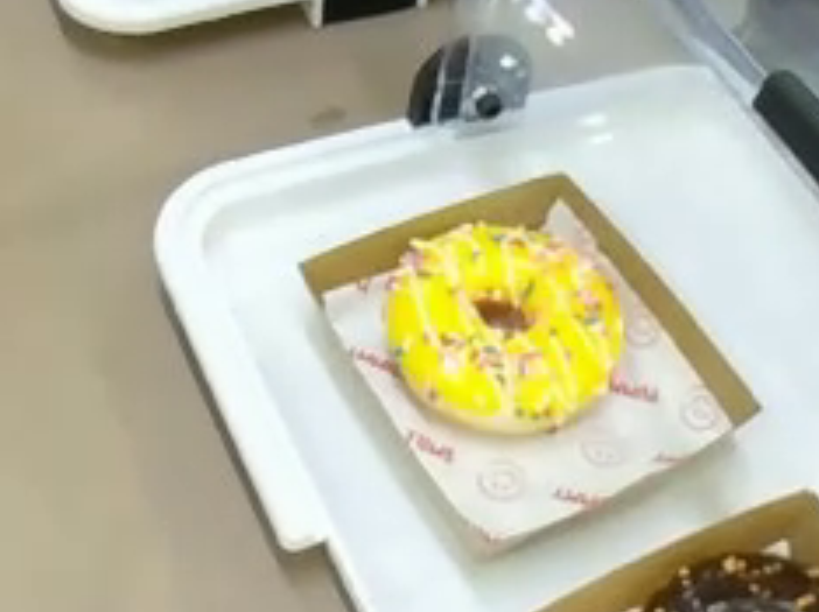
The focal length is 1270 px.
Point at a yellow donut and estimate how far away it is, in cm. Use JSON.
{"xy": [502, 316], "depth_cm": 49.5}
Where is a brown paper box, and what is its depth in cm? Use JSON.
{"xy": [796, 519], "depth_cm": 46.0}
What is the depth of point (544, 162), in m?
0.58
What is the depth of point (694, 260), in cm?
56.0
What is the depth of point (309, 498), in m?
0.43
